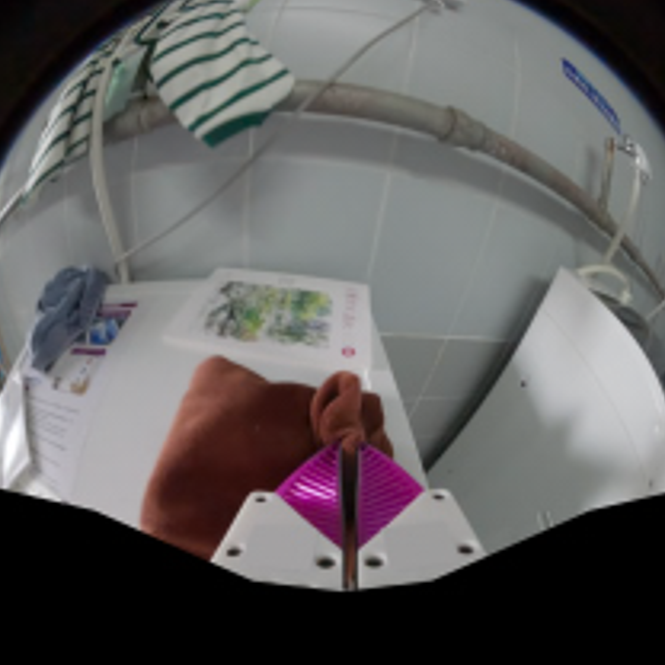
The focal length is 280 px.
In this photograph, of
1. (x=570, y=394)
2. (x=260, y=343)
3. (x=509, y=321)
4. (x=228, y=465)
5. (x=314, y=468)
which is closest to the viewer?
(x=314, y=468)

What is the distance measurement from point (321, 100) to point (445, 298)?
40.6cm

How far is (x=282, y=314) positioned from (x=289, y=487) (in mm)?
251

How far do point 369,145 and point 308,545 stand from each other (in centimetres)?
42.3

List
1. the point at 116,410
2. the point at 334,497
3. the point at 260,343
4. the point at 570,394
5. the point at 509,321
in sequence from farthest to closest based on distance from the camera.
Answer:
the point at 509,321
the point at 570,394
the point at 260,343
the point at 116,410
the point at 334,497

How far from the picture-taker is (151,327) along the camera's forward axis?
304 millimetres

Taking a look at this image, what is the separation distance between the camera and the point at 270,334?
0.308 meters

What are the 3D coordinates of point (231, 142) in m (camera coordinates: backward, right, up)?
(-0.304, -0.143, 0.267)

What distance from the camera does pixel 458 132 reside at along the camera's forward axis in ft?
0.792

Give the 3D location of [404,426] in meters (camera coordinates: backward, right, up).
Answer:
(-0.235, 0.064, -0.084)

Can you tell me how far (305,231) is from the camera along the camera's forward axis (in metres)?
0.402

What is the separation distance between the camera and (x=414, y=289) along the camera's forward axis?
1.578ft

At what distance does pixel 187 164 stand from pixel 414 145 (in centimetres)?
33.2

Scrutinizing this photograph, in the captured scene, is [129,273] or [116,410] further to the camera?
[129,273]

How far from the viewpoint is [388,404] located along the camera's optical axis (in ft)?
0.832

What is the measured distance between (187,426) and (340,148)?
1.230 ft

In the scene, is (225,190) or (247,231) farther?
(247,231)

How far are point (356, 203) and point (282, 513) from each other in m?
0.395

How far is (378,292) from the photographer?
0.481 m

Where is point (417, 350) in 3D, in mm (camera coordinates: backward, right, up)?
(-575, 179, -37)

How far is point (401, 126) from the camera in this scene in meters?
0.252

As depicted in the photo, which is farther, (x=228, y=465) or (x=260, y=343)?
(x=260, y=343)

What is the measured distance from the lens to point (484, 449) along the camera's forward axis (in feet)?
1.780
